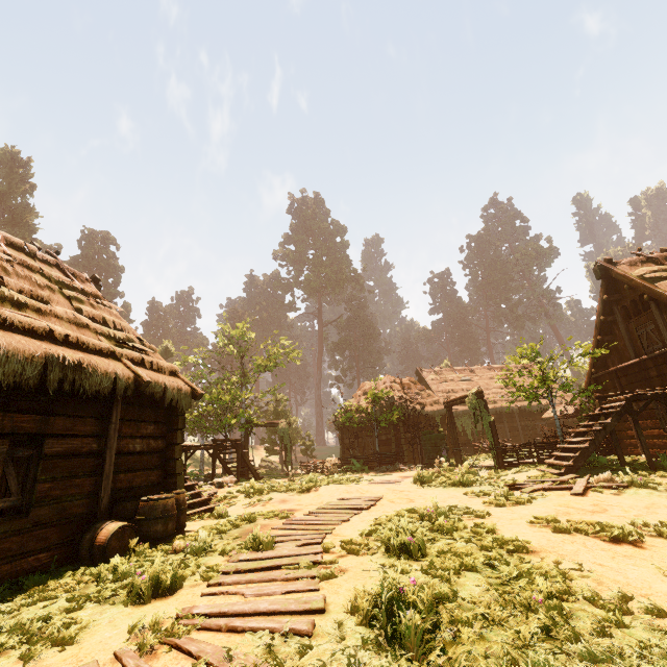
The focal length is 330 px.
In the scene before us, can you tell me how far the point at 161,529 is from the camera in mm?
6461

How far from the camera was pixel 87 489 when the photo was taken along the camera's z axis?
6.46m

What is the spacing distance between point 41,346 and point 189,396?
3.93 m

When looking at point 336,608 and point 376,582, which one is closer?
point 336,608

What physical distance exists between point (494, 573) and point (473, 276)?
238 feet

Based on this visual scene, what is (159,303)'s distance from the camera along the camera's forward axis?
60.2 meters

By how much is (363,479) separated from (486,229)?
72.6m

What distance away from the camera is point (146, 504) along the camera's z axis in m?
6.56

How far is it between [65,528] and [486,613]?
6874mm

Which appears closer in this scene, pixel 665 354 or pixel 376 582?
pixel 376 582

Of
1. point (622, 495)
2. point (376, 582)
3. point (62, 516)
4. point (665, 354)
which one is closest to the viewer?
point (376, 582)

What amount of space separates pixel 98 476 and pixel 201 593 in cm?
411

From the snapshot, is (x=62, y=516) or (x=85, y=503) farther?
(x=85, y=503)

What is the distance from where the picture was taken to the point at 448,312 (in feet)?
234

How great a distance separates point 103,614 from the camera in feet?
12.5

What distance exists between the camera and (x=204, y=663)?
2691 millimetres

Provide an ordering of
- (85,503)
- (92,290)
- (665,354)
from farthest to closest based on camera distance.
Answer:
(665,354)
(92,290)
(85,503)

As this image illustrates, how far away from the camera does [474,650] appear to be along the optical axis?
2.84 metres

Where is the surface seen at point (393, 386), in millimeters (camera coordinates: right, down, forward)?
(4425, 3886, 24625)

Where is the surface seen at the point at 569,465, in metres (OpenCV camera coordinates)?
(7.09, 3.96, 10.02)

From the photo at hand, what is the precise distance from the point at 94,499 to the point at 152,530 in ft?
4.45

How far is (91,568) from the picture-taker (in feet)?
17.4

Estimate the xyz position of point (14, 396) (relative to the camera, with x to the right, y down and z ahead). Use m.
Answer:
(-5.15, 1.02, 5.38)
